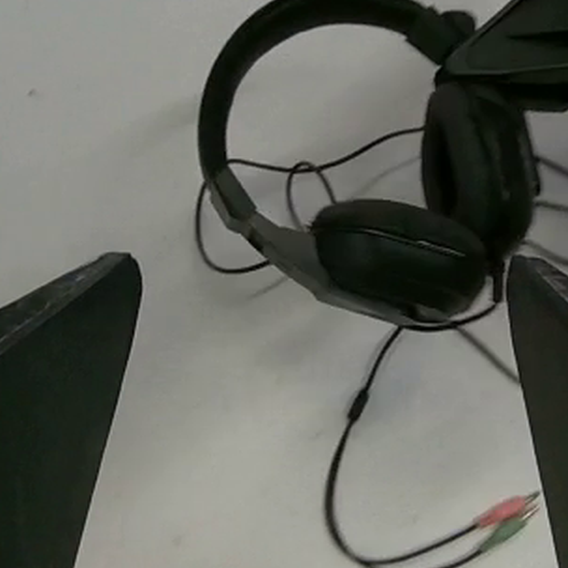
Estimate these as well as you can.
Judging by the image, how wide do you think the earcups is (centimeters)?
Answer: 4.6 cm
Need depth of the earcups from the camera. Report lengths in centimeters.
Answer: 32.7 cm
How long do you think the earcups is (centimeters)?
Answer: 8.4 cm
